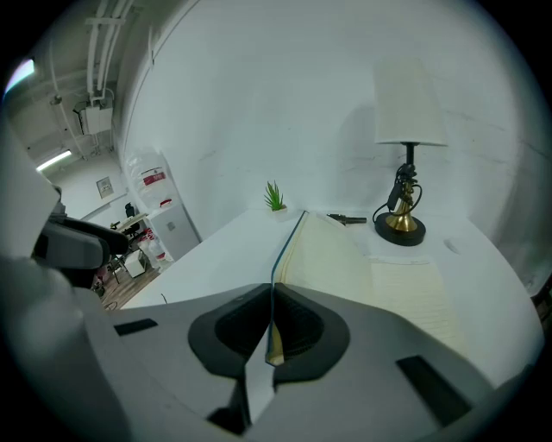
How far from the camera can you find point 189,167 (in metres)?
0.70

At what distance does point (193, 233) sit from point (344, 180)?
116.4 centimetres

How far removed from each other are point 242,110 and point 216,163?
0.28 meters

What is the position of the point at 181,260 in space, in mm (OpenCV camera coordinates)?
(-288, 129, 343)

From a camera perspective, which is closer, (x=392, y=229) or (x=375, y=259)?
(x=375, y=259)

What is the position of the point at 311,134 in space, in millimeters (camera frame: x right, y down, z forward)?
(113, -258, 350)

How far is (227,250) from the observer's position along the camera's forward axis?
1.167 ft

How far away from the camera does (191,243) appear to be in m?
1.01

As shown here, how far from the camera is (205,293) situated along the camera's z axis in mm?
231

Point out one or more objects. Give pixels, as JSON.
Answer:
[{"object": "lined page", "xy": [430, 302]}, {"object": "thin teal cover", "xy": [281, 253]}]

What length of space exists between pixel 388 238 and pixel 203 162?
2.703 feet

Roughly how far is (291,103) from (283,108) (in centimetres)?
3.3

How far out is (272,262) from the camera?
286 mm

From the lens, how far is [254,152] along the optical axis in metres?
0.47

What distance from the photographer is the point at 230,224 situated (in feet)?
1.65

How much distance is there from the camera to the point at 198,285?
253mm

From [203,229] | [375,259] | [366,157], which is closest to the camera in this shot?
[375,259]

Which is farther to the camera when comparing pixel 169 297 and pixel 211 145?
pixel 211 145
